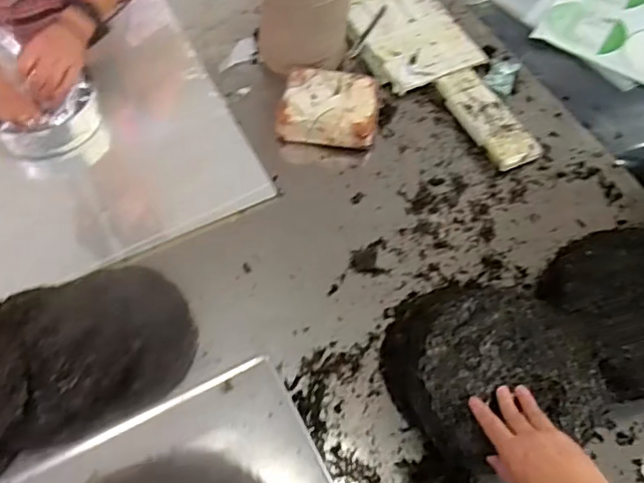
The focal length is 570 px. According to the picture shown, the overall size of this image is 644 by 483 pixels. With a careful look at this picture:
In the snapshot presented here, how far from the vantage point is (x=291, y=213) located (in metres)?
0.845

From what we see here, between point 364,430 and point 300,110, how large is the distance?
1.557ft

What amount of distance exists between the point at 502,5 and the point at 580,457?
1098 millimetres

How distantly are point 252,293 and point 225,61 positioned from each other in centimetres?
47.8

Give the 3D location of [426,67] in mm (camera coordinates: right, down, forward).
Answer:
(183, -304, 1004)

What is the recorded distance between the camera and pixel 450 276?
82.2cm

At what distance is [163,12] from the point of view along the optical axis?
1.070 m

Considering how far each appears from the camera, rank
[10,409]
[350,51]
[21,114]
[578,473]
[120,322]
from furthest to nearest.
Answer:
1. [350,51]
2. [21,114]
3. [120,322]
4. [10,409]
5. [578,473]

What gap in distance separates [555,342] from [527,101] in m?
0.500

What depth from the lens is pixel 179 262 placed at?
2.552 feet

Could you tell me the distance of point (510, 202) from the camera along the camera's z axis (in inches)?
35.20

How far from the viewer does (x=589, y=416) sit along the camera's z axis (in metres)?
0.632

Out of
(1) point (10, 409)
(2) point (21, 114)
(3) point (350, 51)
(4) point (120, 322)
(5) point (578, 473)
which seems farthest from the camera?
(3) point (350, 51)

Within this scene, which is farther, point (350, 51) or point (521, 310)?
point (350, 51)

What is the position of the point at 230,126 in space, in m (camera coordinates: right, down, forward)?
(-0.152, -0.190, 0.942)

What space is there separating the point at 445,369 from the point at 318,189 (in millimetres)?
350

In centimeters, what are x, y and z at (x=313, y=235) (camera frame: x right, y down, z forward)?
(-1.3, -0.8, 83.5)

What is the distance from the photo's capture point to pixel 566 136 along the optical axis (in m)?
0.971

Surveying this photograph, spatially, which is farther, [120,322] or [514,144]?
[514,144]

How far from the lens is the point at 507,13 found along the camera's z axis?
4.254ft

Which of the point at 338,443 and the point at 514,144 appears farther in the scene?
the point at 514,144

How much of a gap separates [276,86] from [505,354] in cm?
63.5

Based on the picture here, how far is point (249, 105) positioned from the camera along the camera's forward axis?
0.976m
